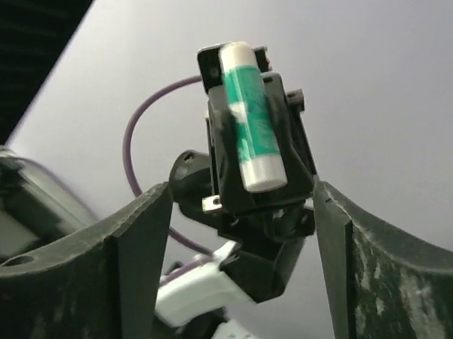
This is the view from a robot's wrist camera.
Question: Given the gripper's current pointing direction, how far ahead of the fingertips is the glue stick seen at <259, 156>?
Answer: 1.7 cm

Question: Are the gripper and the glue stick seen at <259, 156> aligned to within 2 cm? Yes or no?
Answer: yes

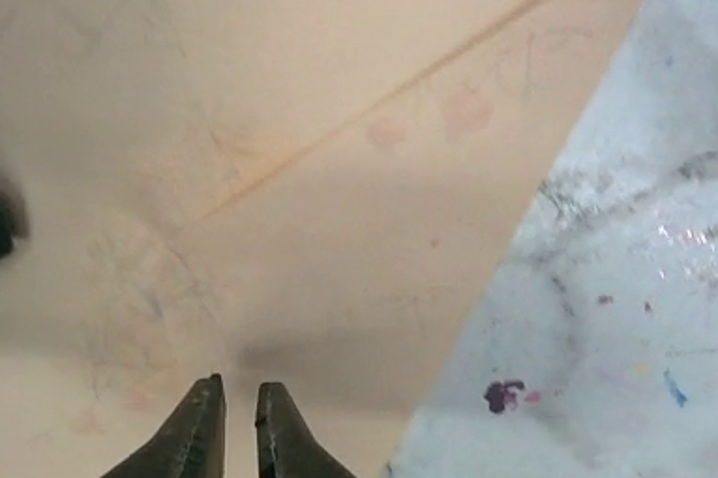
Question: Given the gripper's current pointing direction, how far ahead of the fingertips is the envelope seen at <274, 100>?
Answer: 3.8 cm

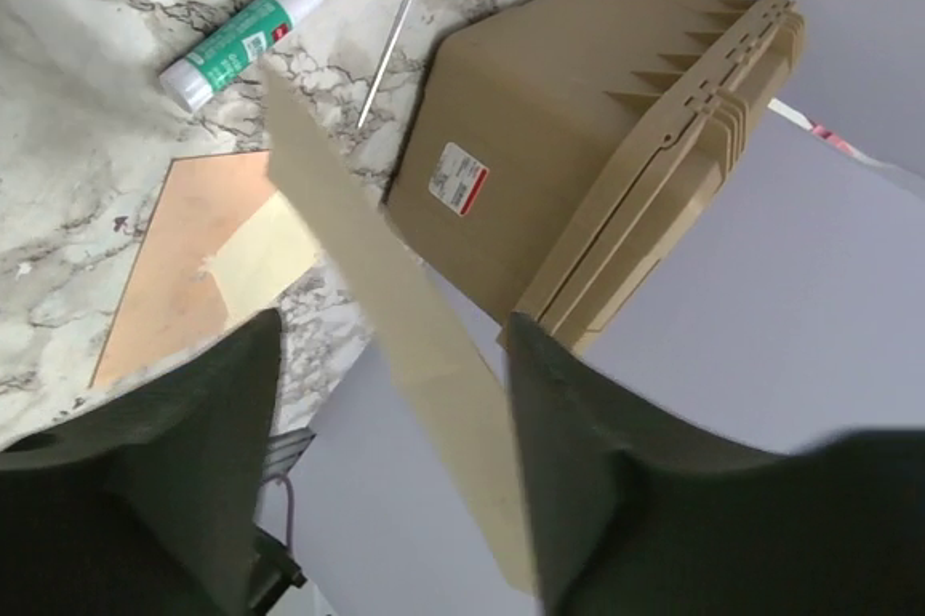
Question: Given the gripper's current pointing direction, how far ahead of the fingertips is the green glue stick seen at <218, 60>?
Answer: 14.5 cm

